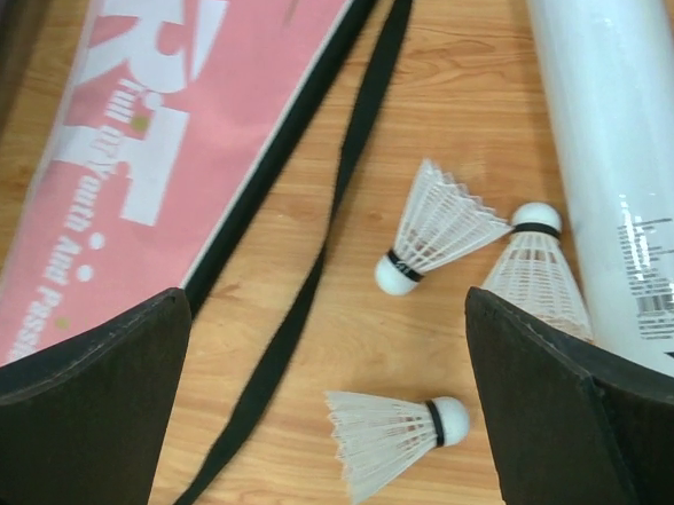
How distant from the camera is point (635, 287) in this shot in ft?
0.767

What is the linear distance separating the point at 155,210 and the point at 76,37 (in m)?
0.171

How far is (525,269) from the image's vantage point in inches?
10.59

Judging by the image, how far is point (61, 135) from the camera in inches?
13.71

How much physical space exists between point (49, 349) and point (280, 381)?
0.758ft

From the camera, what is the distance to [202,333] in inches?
13.01

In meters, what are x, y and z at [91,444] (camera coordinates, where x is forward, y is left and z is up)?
(0.088, 0.044, -0.035)

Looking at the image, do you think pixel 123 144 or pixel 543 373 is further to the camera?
pixel 123 144

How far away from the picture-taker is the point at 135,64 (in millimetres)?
343

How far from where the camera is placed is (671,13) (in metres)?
0.298

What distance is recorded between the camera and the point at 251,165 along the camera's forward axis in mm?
325

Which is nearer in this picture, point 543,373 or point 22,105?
point 543,373

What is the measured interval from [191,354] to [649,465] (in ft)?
0.992

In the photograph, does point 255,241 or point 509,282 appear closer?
point 509,282

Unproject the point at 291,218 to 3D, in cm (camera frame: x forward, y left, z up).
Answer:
(32.8, 3.0, 2.3)

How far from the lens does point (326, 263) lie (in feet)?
1.051

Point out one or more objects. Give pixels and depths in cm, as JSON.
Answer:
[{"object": "white tube", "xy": [637, 175], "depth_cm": 24.3}]

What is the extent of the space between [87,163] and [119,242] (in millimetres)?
62
